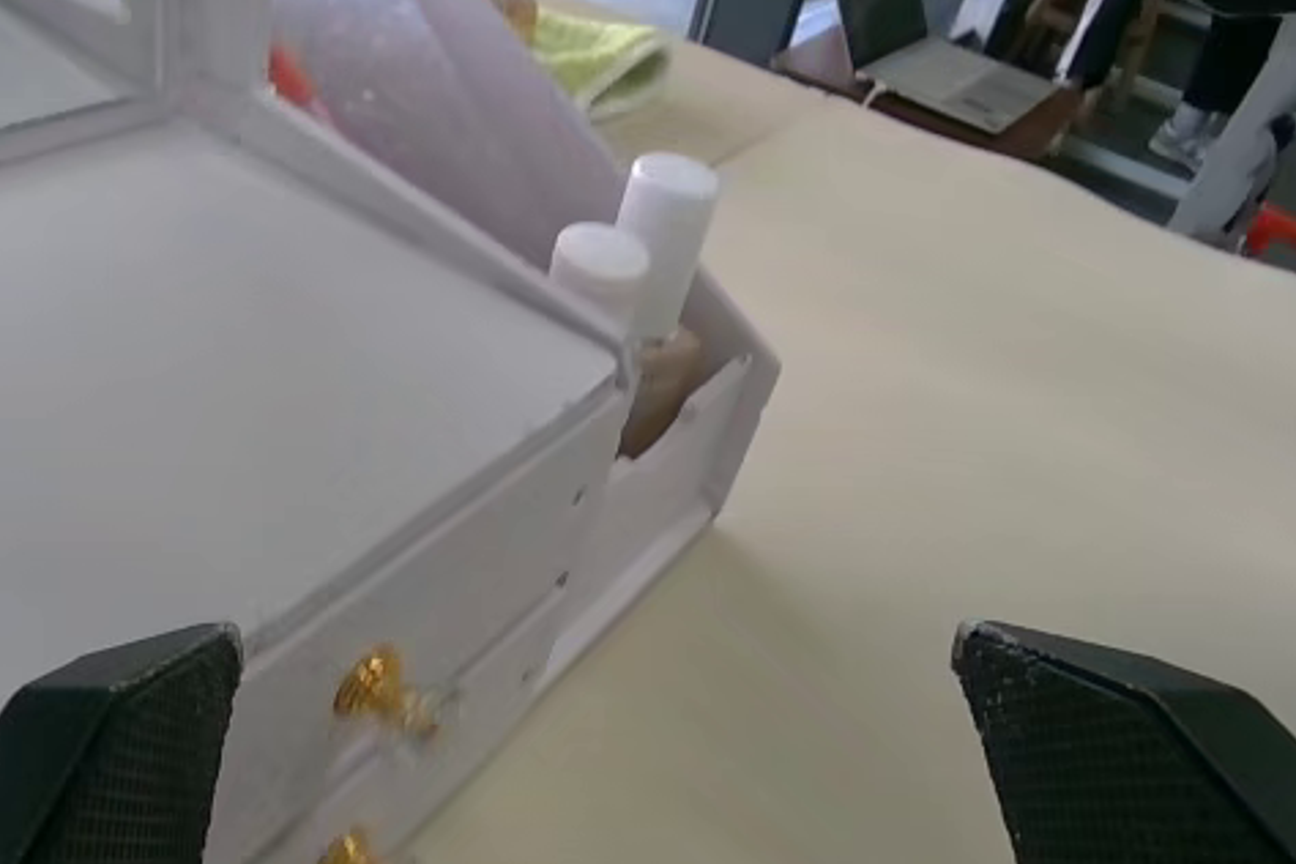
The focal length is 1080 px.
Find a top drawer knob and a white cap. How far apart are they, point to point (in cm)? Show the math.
Top drawer knob: at (373, 693), depth ≈ 17.3 cm
White cap: at (597, 261), depth ≈ 25.1 cm
Offset across the image ≈ 10.0 cm
Depth offset = 25.1 − 17.3 = 7.8 cm
Distance = √(offset across the image² + depth offset²) = √(10.0² + 7.8²) = 12.7 cm
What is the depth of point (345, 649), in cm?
16.4
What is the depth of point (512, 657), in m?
0.236
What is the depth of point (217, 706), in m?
0.096
